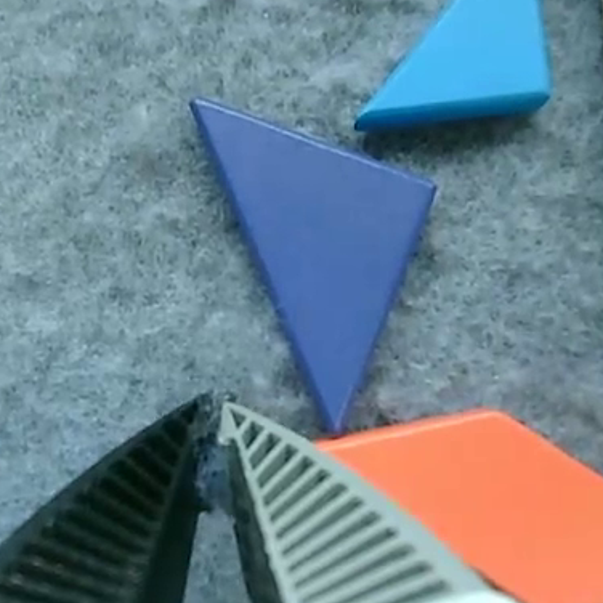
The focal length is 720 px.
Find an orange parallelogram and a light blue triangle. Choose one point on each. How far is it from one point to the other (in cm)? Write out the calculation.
Orange parallelogram: at (531, 510), depth ≈ 11.9 cm
Light blue triangle: at (475, 45), depth ≈ 12.7 cm
Difference across the image ≈ 7.9 cm
Depth difference = 12.7 - 11.9 = 0.8 cm
Distance = √(difference across the image² + depth difference²) = √(7.9² + 0.8²) = 7.9 cm
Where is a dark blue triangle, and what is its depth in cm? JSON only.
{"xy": [323, 231], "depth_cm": 12.6}
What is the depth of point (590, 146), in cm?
13.4
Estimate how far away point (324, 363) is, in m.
0.12
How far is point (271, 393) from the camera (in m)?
0.14
